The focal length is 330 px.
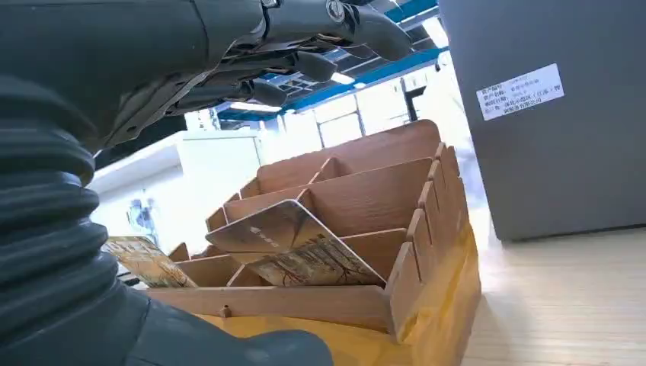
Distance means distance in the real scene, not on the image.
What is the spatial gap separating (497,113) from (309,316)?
0.263 m

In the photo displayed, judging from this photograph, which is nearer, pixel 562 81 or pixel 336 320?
pixel 336 320

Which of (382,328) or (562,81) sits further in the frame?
(562,81)

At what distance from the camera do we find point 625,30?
257mm

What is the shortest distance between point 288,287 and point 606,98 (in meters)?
0.303

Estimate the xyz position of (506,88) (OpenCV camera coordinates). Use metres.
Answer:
(0.161, -0.092, 0.298)

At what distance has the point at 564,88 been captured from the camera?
0.282 meters

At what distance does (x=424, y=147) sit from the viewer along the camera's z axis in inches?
10.38

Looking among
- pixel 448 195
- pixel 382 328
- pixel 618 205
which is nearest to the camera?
pixel 382 328

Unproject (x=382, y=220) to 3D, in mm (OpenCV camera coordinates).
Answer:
(38, 24, 245)

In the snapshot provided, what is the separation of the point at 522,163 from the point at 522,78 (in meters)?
0.078

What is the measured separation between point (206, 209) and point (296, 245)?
51.1 cm

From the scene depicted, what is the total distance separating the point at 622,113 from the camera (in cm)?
27.1

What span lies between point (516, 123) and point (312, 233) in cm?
26.5

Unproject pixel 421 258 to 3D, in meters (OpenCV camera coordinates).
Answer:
(0.043, 0.033, 0.155)

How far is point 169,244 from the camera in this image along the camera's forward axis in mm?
887

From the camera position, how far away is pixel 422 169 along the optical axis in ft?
0.736

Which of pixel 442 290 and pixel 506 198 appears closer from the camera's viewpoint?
pixel 442 290

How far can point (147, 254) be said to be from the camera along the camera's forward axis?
189mm

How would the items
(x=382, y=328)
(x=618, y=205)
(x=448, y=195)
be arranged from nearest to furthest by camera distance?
(x=382, y=328) → (x=448, y=195) → (x=618, y=205)

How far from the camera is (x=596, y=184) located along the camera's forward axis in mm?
292

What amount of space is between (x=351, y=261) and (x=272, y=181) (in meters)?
0.230

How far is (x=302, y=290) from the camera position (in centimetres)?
15.1
